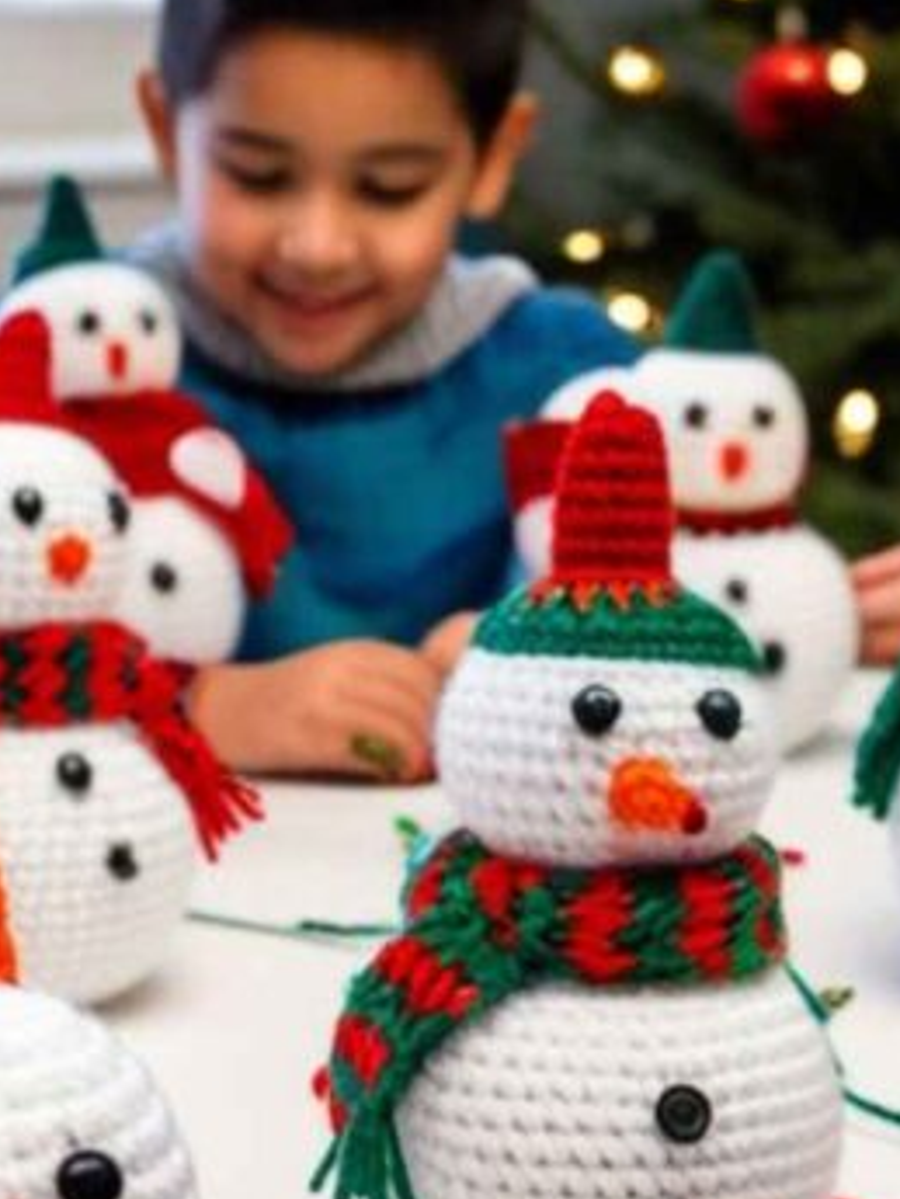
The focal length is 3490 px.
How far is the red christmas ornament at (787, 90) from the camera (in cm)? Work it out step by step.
Endpoints: (734, 99), (841, 99)
Real span ≈ 7.1 cm
Apparent span = 841 - 734 = 107 px
Distance = focal length * real span / apparent span = 3490 * 7.1 / 107 = 231.6 cm
